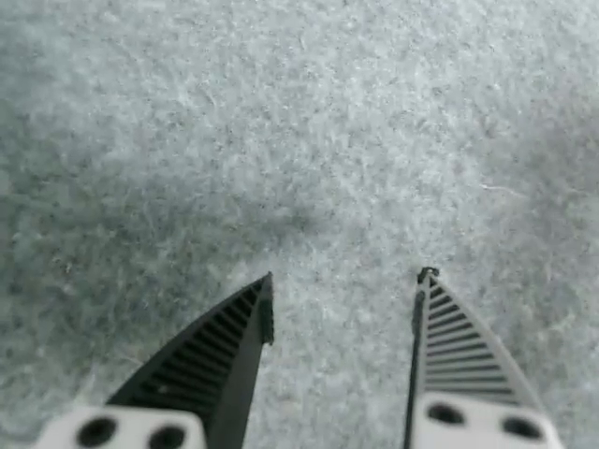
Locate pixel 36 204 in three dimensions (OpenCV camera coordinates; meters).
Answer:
(-0.084, -0.006, 0.134)

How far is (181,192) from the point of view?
0.498ft

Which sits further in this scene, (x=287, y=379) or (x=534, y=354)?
(x=534, y=354)

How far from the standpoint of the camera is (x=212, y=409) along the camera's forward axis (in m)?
0.081

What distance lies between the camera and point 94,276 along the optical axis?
0.438 feet

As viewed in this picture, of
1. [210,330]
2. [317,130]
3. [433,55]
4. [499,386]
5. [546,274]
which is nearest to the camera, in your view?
[499,386]

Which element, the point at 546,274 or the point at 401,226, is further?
the point at 546,274

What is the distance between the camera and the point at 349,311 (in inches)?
6.37

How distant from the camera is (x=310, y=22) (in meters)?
0.200

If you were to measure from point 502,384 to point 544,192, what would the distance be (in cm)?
17.8

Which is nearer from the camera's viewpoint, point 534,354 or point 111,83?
point 111,83

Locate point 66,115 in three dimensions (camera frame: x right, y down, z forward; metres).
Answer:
(-0.081, -0.038, 0.147)

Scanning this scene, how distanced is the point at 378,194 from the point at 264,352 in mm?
83

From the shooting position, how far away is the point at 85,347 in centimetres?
12.7

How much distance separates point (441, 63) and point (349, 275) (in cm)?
13.5

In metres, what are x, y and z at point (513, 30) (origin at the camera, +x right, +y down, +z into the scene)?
(0.132, -0.120, 0.262)

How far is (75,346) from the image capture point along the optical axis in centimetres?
12.6

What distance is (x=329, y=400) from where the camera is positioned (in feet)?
0.487

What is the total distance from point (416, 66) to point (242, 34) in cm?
9.3

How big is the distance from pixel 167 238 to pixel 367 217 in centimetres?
8.1

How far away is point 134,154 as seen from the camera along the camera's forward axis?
15.0 cm

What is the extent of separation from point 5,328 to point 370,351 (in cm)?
11.9

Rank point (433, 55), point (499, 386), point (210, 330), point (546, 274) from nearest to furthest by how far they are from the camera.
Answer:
1. point (499, 386)
2. point (210, 330)
3. point (546, 274)
4. point (433, 55)
